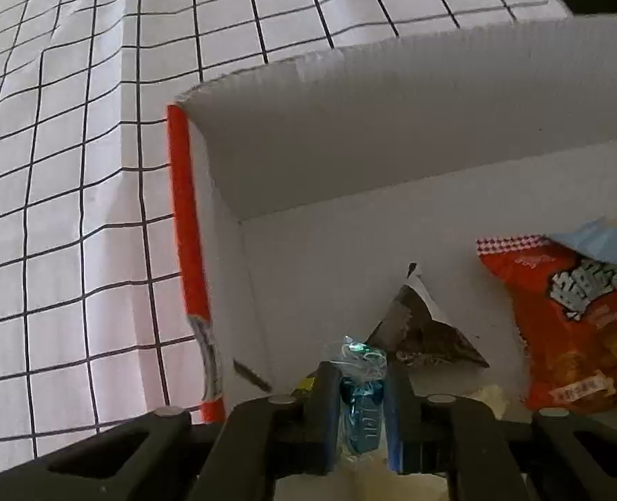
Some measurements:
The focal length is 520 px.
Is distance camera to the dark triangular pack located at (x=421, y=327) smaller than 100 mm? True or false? False.
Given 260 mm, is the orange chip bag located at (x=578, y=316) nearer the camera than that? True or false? True.
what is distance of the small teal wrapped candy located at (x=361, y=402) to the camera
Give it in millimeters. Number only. 124
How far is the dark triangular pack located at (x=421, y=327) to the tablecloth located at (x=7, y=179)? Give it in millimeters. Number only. 304
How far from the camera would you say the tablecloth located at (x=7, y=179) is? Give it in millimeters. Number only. 329
